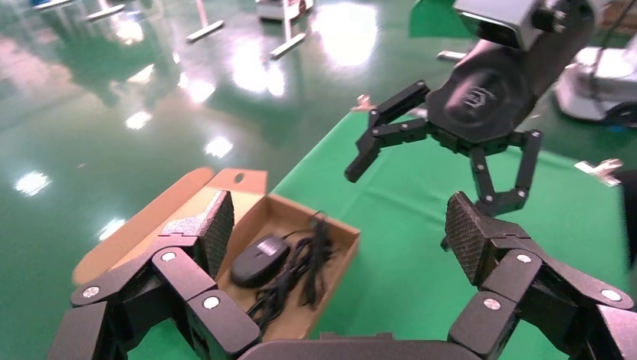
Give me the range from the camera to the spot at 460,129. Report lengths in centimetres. about 28.1 cm
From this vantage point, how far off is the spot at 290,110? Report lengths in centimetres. about 223.8 cm
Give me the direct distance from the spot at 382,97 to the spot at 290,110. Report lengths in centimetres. about 64.2 cm
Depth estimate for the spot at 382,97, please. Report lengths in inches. about 91.0 in
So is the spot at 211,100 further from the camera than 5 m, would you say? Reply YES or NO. NO
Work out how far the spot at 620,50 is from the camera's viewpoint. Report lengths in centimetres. about 195.9 cm
